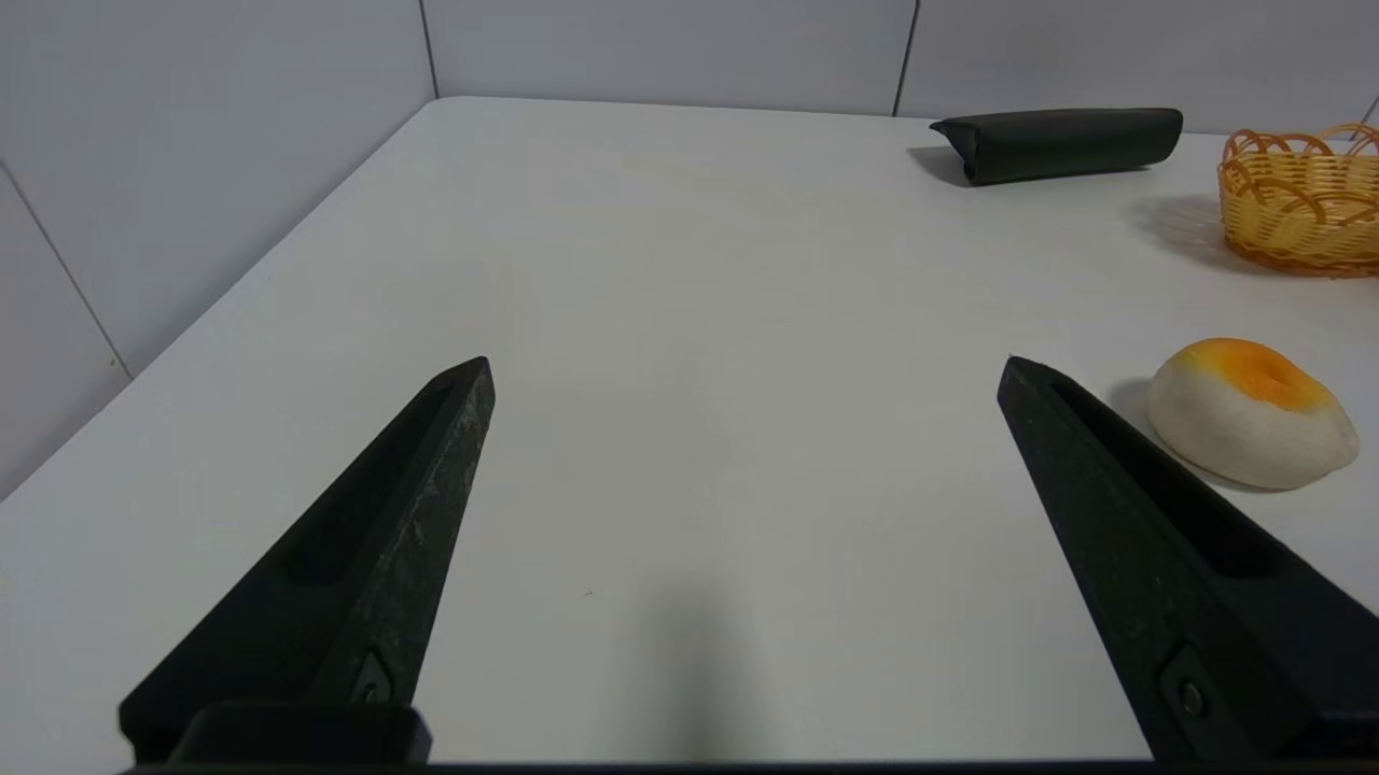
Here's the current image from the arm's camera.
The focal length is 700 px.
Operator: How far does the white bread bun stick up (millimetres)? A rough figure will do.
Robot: 33
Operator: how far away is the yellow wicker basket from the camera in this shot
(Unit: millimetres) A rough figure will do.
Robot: 382
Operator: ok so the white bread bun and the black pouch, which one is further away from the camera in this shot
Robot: black pouch
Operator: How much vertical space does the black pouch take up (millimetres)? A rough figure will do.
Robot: 38
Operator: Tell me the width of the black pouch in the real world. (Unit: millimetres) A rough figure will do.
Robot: 47
